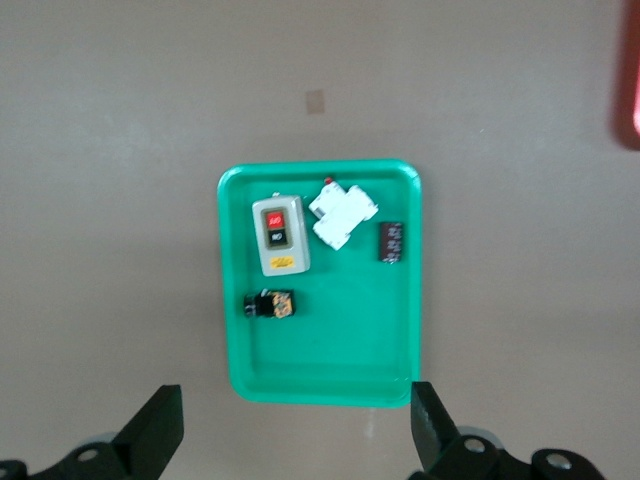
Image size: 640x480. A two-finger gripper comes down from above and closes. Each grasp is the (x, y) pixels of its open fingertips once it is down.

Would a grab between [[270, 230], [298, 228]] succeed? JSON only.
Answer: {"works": false, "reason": "too_narrow"}

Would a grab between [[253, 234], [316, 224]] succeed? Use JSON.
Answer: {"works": true}

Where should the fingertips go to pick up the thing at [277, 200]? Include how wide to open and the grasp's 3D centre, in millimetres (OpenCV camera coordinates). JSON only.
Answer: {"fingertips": [[254, 237], [316, 231]], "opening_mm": 85, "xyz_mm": [-50, -13, 515]}

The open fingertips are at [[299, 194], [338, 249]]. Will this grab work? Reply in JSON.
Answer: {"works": false, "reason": "blocked"}

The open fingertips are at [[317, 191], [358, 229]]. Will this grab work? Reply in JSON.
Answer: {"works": true}

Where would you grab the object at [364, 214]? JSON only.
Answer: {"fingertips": [[318, 180], [357, 236]]}

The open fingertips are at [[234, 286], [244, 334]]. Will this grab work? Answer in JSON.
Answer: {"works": false, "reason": "misses"}

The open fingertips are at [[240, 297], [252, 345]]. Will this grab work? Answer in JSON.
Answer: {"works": false, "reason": "slips"}

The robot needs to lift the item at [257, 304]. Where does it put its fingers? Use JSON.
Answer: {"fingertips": [[270, 281], [273, 319]]}

